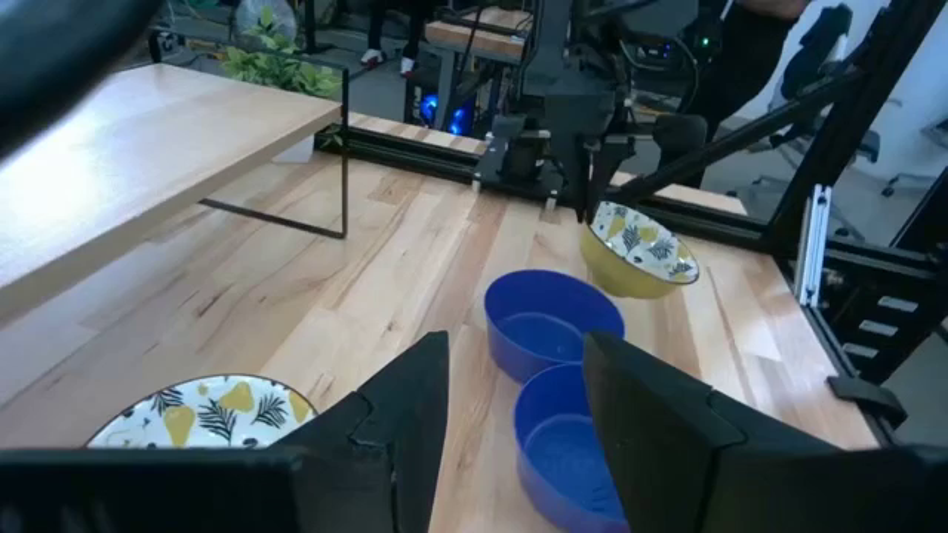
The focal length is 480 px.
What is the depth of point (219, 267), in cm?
46.2
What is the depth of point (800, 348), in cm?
49.7
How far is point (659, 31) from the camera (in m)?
0.346
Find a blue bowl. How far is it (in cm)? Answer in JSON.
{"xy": [560, 465], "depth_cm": 33.7}
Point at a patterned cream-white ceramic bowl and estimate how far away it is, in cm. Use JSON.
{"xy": [218, 412], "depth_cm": 29.0}
